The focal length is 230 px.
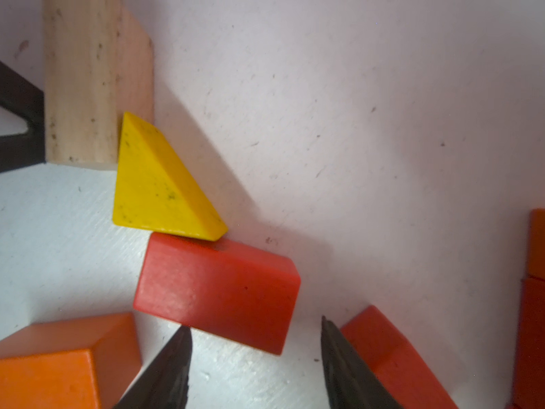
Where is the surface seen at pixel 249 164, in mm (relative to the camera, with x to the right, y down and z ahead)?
(-12, -18, 110)

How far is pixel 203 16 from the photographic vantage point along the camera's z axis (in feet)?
0.351

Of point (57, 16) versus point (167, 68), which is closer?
point (57, 16)

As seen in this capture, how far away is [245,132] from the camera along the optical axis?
0.360 ft

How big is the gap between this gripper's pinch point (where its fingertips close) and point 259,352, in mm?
30

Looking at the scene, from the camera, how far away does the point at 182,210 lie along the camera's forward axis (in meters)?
0.085

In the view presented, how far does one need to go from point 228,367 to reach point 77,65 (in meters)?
0.141

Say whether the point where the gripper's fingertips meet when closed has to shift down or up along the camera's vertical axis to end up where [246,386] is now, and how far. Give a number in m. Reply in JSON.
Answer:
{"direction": "down", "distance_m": 0.037}

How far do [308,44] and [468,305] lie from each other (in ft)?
0.461

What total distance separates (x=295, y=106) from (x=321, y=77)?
0.018 m

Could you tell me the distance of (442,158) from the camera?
11.4cm

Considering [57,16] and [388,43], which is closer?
[57,16]

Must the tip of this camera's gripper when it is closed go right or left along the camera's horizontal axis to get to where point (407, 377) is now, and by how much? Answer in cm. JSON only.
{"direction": "right", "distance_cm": 5.5}

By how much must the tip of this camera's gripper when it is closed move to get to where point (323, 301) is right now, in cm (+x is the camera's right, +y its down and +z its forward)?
(3.0, -0.6, 2.1)

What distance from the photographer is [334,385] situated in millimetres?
84

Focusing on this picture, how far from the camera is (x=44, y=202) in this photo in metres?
0.109

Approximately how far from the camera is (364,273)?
116mm

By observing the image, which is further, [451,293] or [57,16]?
[451,293]

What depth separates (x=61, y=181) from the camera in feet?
0.358

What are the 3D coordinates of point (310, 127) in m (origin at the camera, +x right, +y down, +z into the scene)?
(0.018, -0.034, 0.111)

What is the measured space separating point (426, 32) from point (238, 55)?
8.9 centimetres

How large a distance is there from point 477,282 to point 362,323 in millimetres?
60

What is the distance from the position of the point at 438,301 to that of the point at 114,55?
17.4 cm

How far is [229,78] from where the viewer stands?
0.108 meters

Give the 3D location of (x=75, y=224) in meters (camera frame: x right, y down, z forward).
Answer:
(-0.100, 0.010, 0.110)
